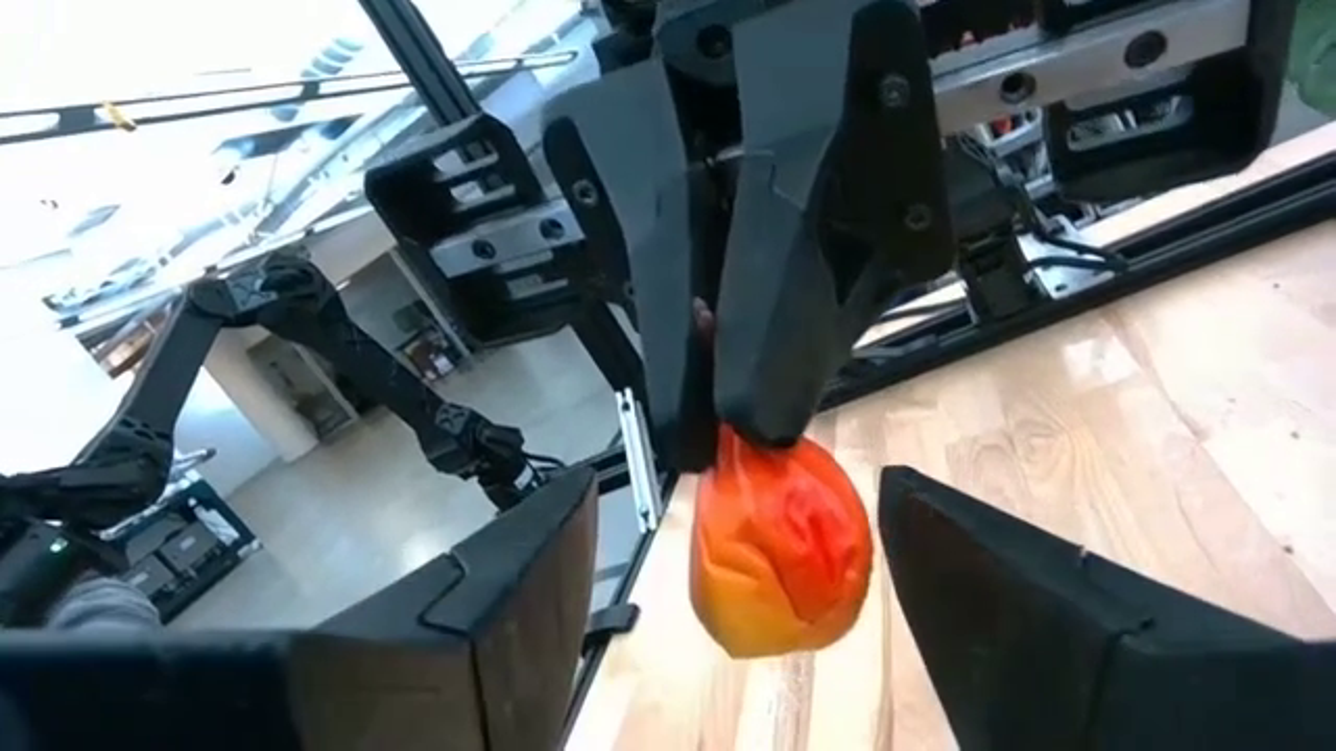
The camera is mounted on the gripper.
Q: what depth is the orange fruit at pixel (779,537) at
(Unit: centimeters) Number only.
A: 8.4
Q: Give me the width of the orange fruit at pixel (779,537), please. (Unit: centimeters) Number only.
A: 2.3
